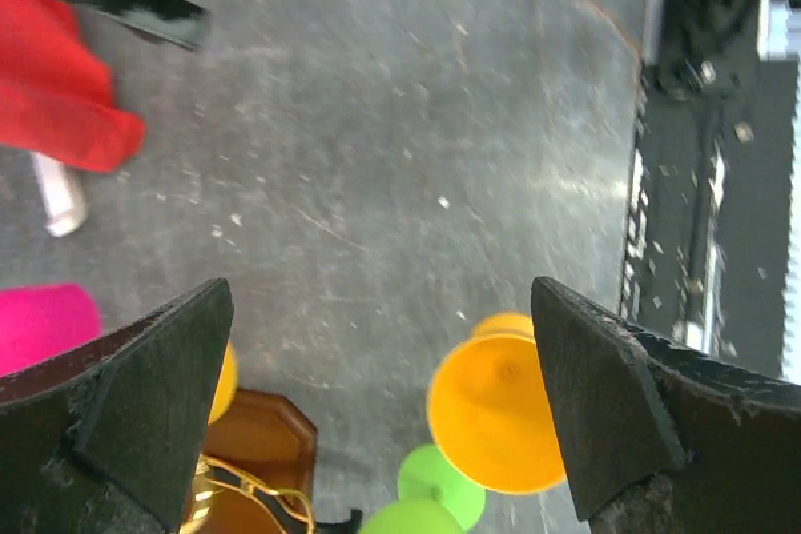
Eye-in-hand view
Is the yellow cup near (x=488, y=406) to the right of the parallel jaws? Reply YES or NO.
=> YES
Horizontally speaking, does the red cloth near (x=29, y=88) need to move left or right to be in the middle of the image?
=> right
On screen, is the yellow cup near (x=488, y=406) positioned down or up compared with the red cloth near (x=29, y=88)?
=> down
